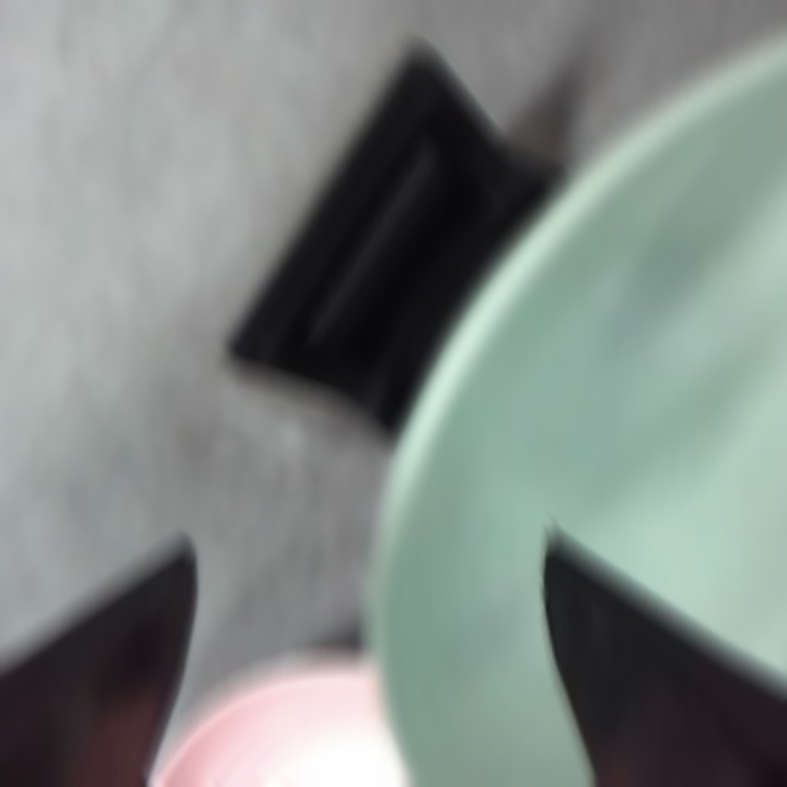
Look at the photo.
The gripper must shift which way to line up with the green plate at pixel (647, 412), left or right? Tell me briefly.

Right.

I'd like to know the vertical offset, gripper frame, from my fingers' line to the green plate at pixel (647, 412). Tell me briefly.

Estimate: 0.010 metres up.

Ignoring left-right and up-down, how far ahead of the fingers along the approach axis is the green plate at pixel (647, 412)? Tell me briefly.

Roughly 0.043 metres ahead of the tips.

